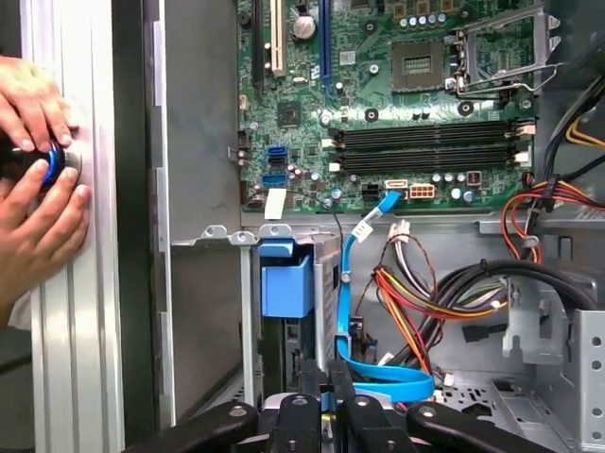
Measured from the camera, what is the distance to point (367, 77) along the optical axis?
318mm

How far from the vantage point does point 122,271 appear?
7.68 inches

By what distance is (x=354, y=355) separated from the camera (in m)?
0.307

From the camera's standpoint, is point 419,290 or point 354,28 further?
point 354,28

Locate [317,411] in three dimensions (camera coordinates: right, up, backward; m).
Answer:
(0.004, -0.051, -0.106)

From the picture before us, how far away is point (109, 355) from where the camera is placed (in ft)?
1.330

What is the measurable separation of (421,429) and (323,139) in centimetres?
24.5

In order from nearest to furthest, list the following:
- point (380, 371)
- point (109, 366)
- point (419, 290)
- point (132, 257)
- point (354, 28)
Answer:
point (132, 257), point (380, 371), point (419, 290), point (354, 28), point (109, 366)

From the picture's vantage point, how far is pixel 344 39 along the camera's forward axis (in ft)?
1.054

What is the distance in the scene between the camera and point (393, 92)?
1.023 ft

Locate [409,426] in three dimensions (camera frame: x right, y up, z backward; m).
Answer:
(0.030, -0.055, -0.104)

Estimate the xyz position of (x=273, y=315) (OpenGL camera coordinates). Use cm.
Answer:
(-1.5, -4.4, -19.3)

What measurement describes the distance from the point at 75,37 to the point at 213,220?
0.289 metres

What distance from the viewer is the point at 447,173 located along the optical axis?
299 mm

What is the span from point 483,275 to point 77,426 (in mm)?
453

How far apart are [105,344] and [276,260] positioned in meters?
0.313

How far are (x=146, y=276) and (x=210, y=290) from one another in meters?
0.104

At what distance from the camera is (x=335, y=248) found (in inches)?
10.23

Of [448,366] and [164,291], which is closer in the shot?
[164,291]

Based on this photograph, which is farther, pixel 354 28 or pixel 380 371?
pixel 354 28

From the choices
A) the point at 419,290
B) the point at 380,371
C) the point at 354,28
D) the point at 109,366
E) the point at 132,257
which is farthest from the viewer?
the point at 109,366

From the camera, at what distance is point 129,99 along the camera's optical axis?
192mm

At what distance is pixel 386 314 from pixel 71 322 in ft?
1.136
